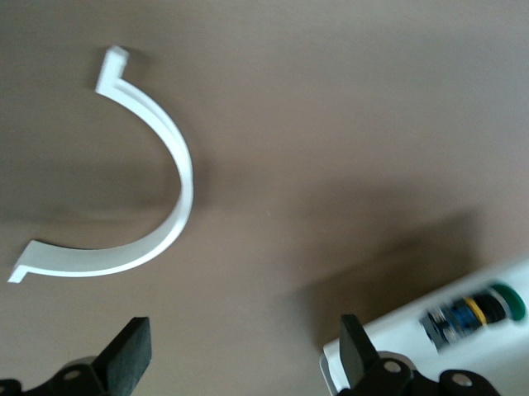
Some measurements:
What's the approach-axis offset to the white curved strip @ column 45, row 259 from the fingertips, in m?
about 0.089 meters

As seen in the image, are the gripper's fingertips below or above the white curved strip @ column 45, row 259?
below

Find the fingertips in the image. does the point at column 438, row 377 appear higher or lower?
lower

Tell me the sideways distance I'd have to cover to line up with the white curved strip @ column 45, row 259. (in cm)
16.7 centimeters left

